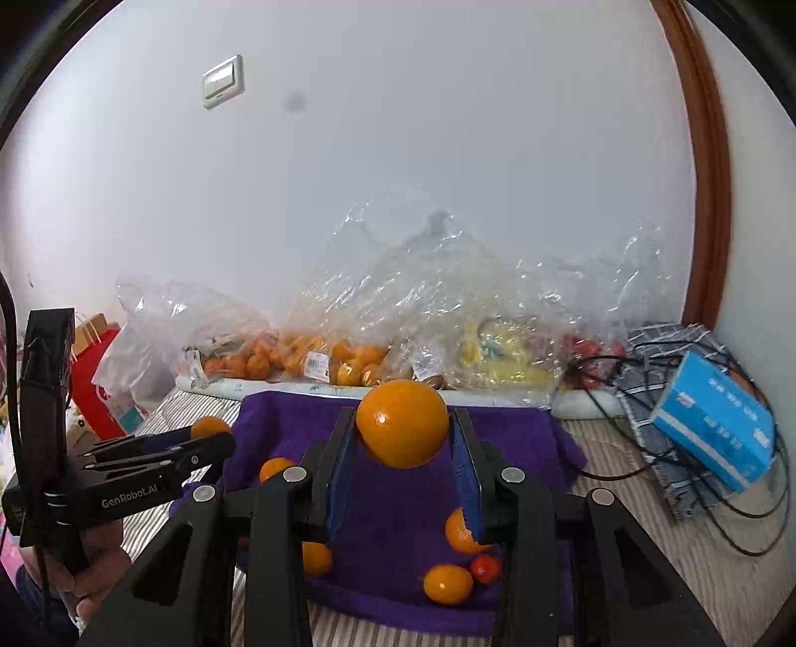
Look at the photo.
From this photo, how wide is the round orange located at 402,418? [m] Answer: about 0.033 m
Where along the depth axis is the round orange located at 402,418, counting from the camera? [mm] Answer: about 103 mm
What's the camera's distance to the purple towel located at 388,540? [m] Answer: about 0.215 m
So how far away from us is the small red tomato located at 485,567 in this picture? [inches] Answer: about 6.5 in
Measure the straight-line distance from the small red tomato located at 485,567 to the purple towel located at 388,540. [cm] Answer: about 8.6 cm
